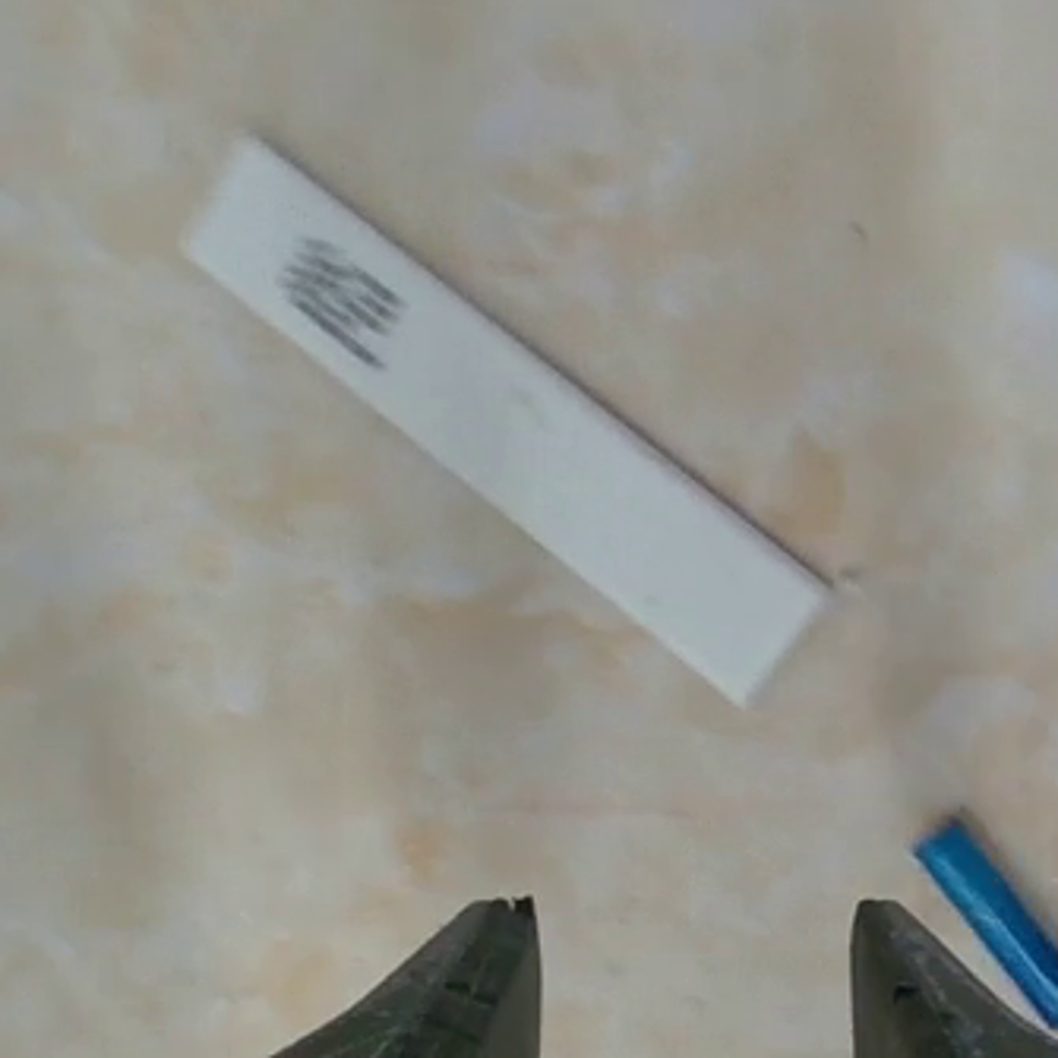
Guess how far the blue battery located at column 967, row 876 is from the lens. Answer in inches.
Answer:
9.9 in.
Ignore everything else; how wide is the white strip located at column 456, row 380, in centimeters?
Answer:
2.8 cm.
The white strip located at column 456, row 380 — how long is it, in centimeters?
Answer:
15.2 cm.
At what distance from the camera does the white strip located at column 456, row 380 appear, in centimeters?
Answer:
27.0 cm.
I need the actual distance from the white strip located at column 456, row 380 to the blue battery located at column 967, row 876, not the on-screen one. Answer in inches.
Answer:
5.4 in.
